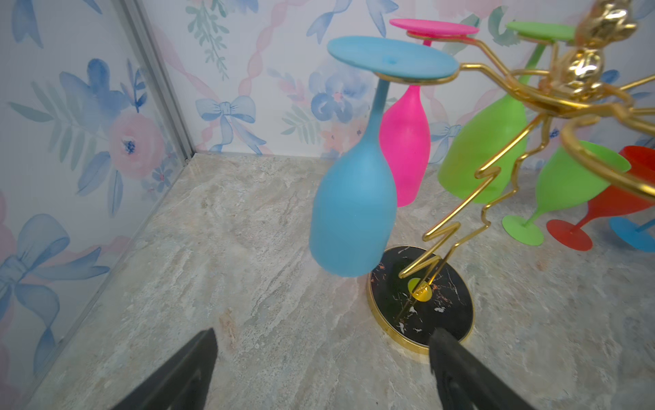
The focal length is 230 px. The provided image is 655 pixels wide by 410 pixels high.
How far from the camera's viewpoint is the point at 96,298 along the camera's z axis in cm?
37.9

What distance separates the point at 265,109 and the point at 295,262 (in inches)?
14.26

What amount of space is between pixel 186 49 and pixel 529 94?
583 millimetres

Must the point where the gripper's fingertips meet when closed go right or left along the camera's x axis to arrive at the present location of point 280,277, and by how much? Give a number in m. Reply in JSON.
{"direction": "left", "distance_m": 0.067}

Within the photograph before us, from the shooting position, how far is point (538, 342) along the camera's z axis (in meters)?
0.327

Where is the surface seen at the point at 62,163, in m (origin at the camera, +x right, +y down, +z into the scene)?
(-0.379, -0.065, 0.335)

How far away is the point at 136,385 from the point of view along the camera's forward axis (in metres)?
0.273

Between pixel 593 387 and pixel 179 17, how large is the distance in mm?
849

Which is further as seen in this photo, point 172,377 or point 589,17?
point 589,17

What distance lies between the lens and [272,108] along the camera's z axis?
552 millimetres

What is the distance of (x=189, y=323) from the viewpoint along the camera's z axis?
0.322m

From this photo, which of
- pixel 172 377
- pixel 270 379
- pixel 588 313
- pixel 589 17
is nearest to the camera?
pixel 172 377

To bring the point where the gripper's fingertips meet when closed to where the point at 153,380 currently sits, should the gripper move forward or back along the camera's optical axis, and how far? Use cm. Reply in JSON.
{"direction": "back", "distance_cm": 2.7}

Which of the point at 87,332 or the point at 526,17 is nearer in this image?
the point at 87,332

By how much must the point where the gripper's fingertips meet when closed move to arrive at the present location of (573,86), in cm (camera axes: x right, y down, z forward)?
(15.3, -12.1, 4.5)

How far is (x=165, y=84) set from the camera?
50.2 centimetres

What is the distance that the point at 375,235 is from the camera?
185mm

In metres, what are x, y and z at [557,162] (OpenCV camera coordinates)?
(0.377, -0.072, 0.367)

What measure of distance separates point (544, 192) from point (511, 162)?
0.681ft

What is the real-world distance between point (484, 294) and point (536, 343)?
0.260 ft

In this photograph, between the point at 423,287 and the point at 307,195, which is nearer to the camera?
the point at 423,287

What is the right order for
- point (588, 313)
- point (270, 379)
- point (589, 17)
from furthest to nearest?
point (588, 313) > point (270, 379) > point (589, 17)

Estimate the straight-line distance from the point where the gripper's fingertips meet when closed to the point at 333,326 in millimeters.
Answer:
256

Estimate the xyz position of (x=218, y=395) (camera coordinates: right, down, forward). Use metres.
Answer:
(-0.122, 0.203, 0.270)

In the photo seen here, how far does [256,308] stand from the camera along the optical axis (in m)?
0.339

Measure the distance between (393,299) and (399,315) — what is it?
2.1 centimetres

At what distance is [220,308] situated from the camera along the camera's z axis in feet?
1.108
